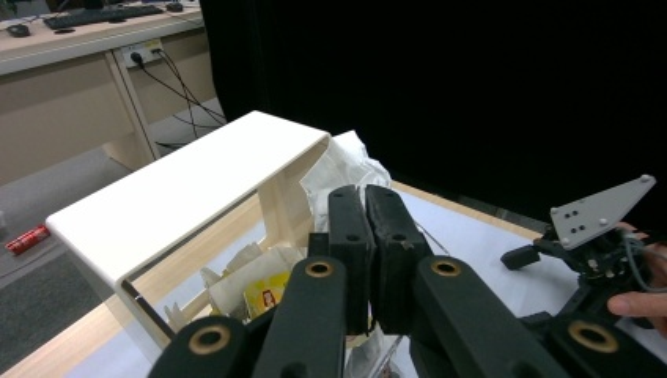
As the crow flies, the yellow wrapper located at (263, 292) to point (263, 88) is 4.3 feet.
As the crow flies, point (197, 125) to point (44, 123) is 3.1 feet.
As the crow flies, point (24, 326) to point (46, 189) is 2.9 feet.
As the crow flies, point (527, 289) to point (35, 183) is 7.4 feet.
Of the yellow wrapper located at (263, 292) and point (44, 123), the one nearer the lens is the yellow wrapper located at (263, 292).
